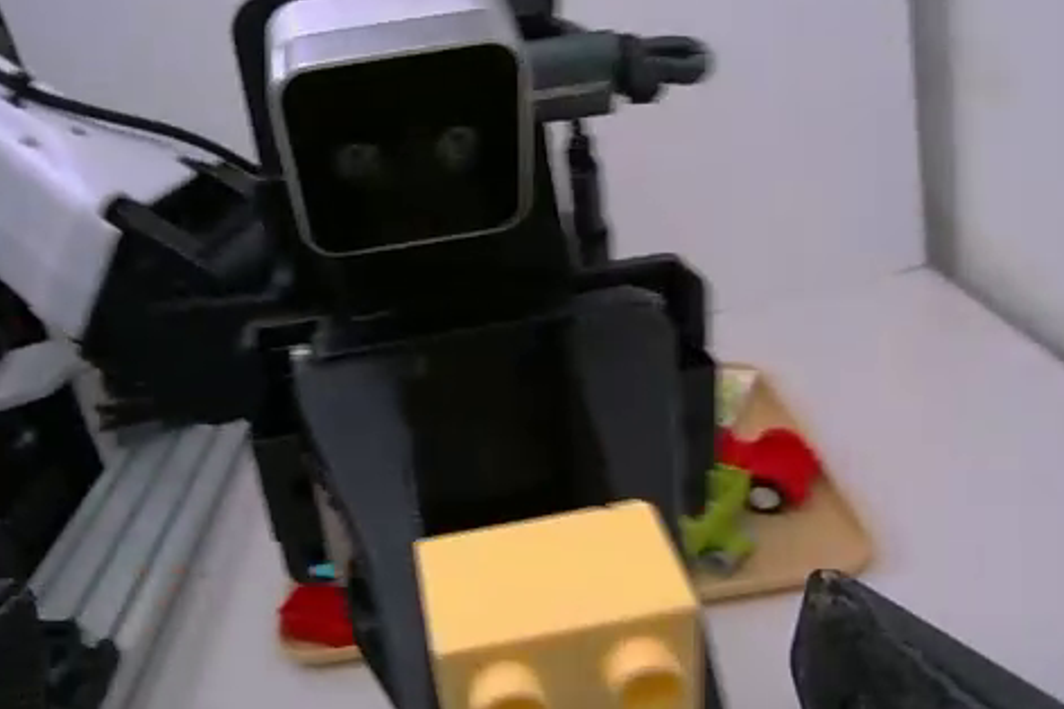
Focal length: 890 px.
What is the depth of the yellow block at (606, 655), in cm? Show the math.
Actual span ≈ 3.2 cm
Opposite edges: (437, 689), (703, 637)
Span in the image = √((703 − 437)² + (689 − 637)²) = 271 px
Depth = focal length × actual span ÷ span in the image = 890 × 3.2 ÷ 271 = 10.5 cm
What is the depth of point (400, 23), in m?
0.15
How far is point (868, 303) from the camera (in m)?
0.81
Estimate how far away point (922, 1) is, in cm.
75.7
